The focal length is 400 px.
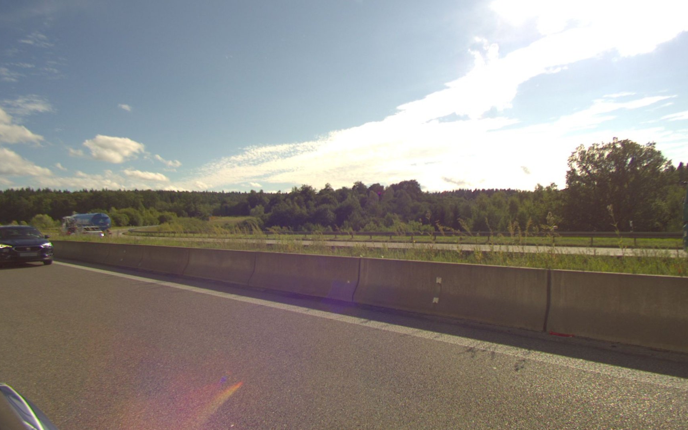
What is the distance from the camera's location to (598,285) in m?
5.12

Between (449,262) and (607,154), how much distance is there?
6127 cm

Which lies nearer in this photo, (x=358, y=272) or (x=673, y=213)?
(x=358, y=272)

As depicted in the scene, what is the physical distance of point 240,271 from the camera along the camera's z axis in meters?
10.5

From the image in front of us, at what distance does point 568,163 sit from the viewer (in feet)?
202

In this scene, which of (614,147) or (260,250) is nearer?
(260,250)

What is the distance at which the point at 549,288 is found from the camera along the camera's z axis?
550 cm

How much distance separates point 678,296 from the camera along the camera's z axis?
460 cm

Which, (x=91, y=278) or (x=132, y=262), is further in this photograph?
(x=132, y=262)

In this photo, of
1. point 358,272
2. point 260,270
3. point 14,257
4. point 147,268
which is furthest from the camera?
point 14,257

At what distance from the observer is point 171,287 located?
10066 millimetres

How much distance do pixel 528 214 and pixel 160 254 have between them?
2317 inches

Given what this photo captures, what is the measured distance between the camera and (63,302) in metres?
8.24

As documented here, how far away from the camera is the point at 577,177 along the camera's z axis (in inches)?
2248

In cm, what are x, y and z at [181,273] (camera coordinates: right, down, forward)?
(-504, 177, 1238)

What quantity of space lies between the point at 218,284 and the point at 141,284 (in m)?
1.95

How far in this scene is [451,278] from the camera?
652cm

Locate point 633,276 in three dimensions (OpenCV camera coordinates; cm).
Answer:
(362, 75, 493)

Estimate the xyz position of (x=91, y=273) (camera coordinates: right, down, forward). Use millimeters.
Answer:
(-8682, 1963, 13799)

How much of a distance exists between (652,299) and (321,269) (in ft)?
18.6

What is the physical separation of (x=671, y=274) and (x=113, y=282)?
40.9ft

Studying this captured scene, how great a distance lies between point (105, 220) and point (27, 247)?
40664 mm

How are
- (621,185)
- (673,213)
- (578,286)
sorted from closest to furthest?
1. (578,286)
2. (621,185)
3. (673,213)
